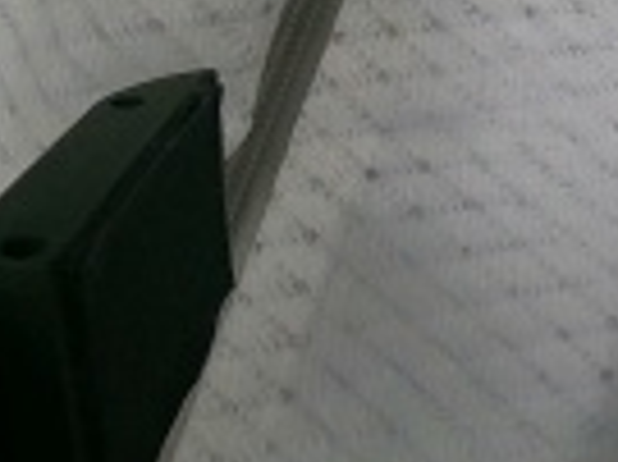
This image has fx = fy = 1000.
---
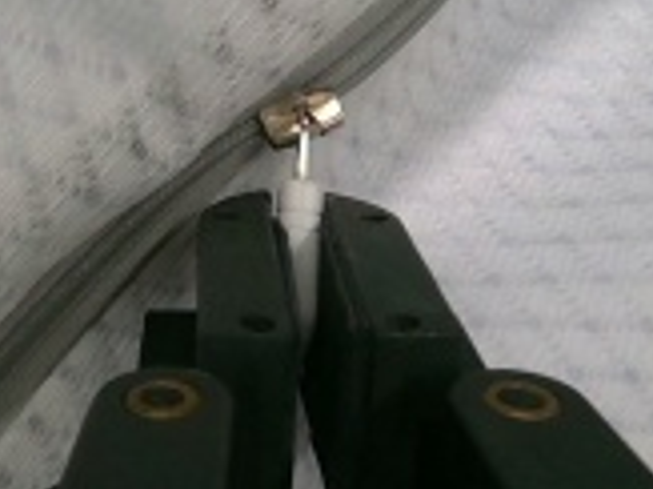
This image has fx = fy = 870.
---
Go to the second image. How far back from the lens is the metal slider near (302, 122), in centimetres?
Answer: About 10.9 centimetres.
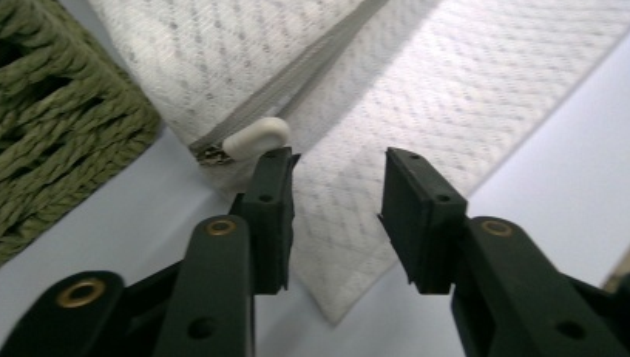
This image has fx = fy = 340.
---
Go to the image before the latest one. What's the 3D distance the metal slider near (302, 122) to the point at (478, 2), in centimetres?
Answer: About 5.3 centimetres.
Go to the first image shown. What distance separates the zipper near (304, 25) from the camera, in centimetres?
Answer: About 15.1 centimetres.
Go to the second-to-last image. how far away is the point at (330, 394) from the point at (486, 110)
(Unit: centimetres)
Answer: About 7.6 centimetres.
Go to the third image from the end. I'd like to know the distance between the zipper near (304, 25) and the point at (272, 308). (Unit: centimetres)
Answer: About 4.3 centimetres.
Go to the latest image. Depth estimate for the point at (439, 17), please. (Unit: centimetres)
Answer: About 14.3 centimetres.
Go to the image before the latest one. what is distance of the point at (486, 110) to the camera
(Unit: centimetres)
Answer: About 14.5 centimetres.
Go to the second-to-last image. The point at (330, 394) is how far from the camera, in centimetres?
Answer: About 8.3 centimetres.
